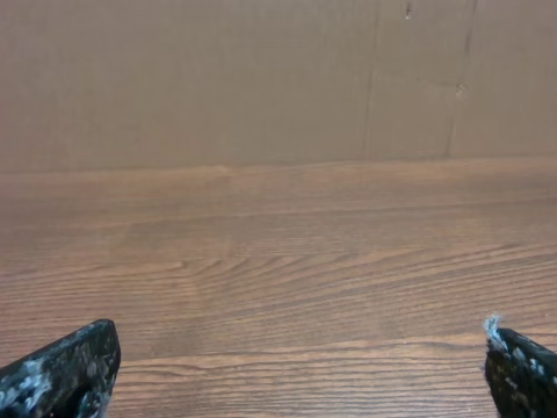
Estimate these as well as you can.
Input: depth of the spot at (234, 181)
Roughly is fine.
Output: 57 centimeters.
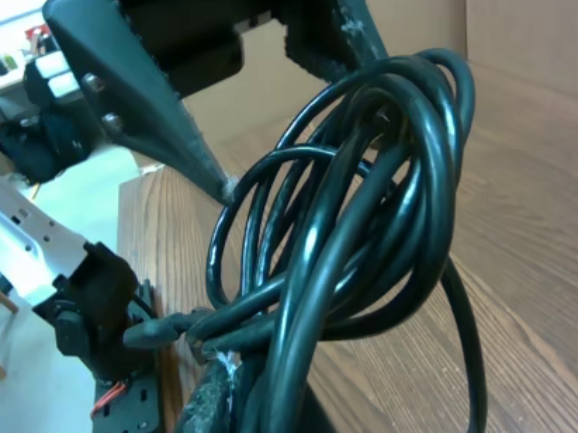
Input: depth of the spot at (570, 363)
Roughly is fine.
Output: 41 centimeters.
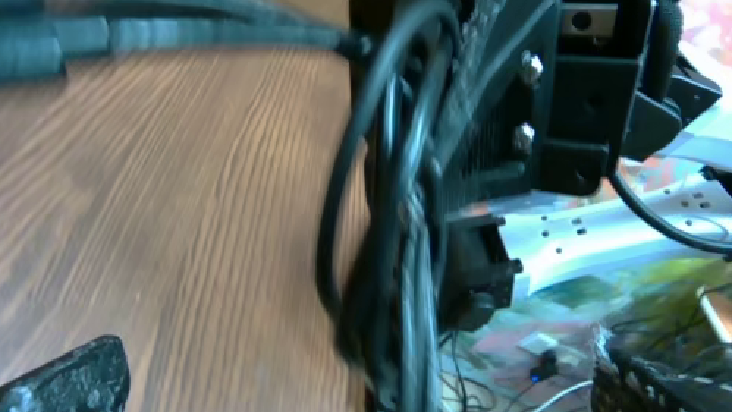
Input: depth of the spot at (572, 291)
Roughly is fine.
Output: 140 centimeters.
